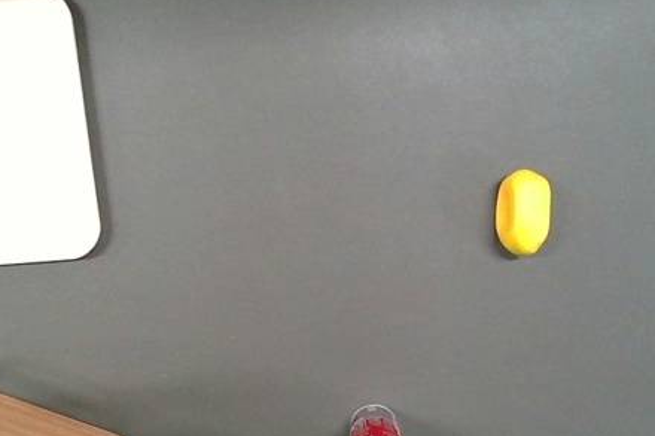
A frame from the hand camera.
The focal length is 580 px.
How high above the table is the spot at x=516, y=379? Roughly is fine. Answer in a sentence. The spot at x=516, y=379 is 0 centimetres above the table.
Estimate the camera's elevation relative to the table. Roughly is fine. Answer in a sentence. The lens's height over the table is 59 centimetres.
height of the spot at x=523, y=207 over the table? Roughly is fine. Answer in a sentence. Measured up from the table, the spot at x=523, y=207 is at 3 centimetres.
